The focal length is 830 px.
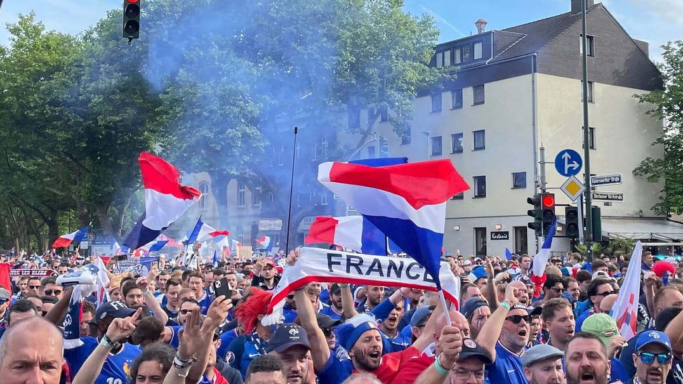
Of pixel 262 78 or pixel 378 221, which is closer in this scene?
pixel 378 221

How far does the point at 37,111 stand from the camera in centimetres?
4724

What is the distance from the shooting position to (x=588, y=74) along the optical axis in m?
47.4

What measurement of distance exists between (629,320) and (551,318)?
153cm

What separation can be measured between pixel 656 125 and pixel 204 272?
38225mm

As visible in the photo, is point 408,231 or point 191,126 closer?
point 408,231

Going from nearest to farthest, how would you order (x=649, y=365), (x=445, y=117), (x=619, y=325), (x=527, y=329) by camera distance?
(x=649, y=365) < (x=527, y=329) < (x=619, y=325) < (x=445, y=117)

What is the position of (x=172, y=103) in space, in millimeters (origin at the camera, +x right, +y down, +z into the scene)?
(-7735, -4085, 40103)

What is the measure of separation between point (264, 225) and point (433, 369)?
45.0m

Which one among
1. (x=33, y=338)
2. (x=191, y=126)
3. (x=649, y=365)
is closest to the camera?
(x=33, y=338)

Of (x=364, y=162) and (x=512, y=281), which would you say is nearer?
(x=364, y=162)

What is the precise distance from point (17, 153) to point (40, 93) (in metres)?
6.02

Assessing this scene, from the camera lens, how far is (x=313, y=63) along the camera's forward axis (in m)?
41.9

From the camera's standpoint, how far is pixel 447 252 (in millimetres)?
50504

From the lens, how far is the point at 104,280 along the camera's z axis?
9568 mm

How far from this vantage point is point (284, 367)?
493 cm

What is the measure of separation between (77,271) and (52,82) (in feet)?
131

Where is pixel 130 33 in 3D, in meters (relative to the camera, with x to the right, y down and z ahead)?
(-3.39, -2.55, 14.18)

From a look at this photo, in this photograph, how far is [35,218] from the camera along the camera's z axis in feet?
260

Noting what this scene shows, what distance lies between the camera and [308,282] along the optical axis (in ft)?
19.2

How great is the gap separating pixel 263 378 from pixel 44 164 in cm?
5103

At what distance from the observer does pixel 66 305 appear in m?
6.83

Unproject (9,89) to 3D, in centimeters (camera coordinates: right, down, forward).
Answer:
(-1857, -573, 4982)
